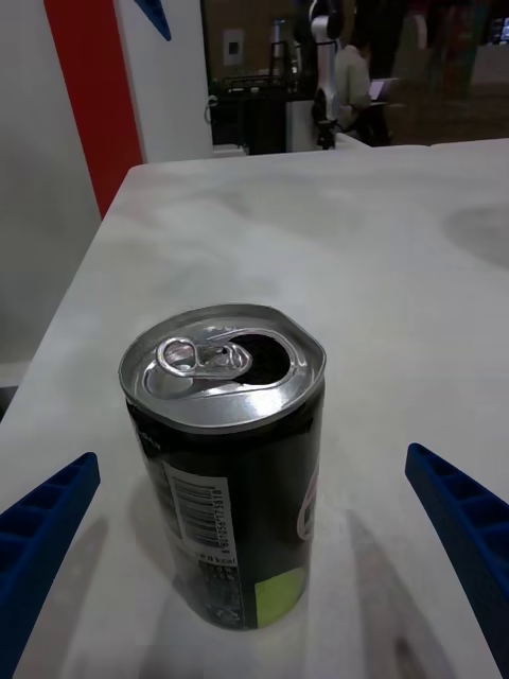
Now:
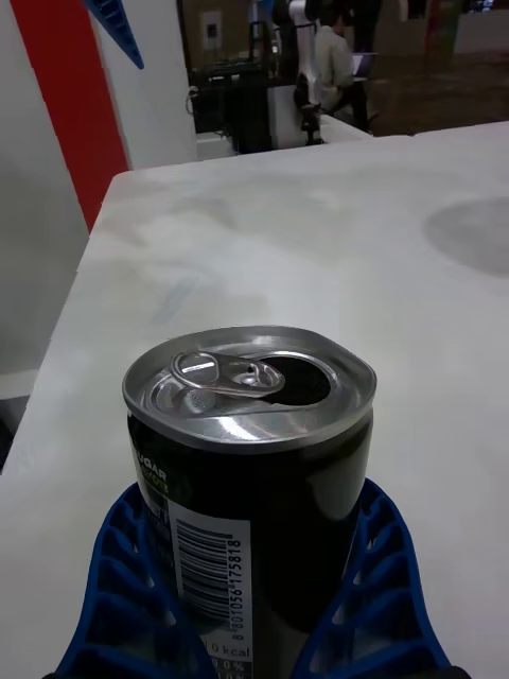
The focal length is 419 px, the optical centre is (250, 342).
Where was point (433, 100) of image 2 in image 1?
[448, 126]
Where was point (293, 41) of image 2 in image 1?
[313, 58]
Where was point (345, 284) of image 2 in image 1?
[358, 273]
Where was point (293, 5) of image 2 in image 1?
[315, 23]
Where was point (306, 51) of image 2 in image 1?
[327, 68]
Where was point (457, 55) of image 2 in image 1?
[474, 86]
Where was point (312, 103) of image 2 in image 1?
[329, 119]
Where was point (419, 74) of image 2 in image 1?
[435, 101]
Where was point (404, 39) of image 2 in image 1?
[422, 66]
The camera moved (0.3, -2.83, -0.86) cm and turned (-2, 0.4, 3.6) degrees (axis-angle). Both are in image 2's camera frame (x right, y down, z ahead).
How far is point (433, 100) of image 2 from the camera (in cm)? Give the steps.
Match in image 1: (448, 126)
Lens distortion: small
Without the rotation = (448, 126) rotated by (2, -0.4, -3.6) degrees = (434, 96)
Disparity in y = 96 - 100 = -4 px, too small to triangulate
Estimated depth ≈ 380.0 cm
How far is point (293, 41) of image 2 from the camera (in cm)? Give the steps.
Match in image 1: (313, 58)
Lens distortion: too large to triangulate
Estimated depth ≈ 196.4 cm
